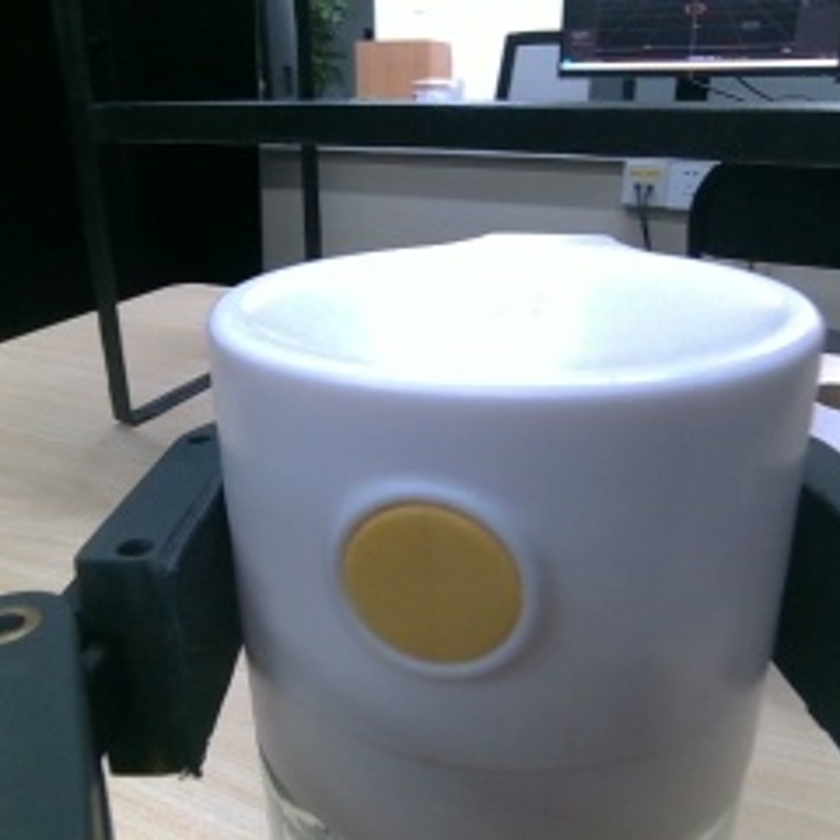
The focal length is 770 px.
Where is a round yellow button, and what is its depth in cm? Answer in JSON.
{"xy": [432, 582], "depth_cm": 6.2}
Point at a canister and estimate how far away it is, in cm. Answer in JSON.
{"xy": [516, 526], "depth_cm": 5.9}
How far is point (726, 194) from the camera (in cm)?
95.0
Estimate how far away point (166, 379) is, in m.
0.537
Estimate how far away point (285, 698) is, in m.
0.076
